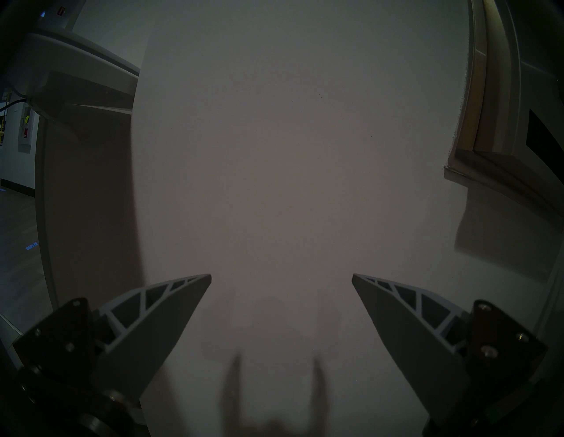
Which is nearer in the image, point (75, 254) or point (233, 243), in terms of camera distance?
point (233, 243)

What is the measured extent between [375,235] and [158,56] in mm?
246

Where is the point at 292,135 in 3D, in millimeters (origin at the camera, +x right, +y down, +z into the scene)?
(9, -69, 171)

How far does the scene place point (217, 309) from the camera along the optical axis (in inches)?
8.42

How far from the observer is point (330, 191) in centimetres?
18.6

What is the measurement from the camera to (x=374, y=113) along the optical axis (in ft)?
0.556

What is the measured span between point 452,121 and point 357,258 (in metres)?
0.159

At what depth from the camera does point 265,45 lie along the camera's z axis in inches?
5.91

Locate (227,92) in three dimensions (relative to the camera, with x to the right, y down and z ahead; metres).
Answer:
(-0.042, -0.100, 0.159)

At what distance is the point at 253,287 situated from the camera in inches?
8.22

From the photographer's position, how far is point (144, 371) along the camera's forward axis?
62 mm

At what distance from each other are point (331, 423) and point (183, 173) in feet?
1.379

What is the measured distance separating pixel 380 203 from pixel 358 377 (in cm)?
23.5

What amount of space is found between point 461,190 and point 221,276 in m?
0.254

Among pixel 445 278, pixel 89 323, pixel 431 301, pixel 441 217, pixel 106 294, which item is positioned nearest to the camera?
pixel 89 323

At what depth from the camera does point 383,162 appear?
0.182 metres

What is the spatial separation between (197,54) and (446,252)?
0.303 metres

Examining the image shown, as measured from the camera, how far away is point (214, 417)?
0.890 ft

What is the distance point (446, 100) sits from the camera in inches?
6.59

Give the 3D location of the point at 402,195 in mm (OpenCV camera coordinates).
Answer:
(112, -22, 191)

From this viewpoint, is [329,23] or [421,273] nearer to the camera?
[329,23]

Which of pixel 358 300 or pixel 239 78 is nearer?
pixel 239 78

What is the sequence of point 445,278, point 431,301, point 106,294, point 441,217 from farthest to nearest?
1. point 106,294
2. point 445,278
3. point 441,217
4. point 431,301
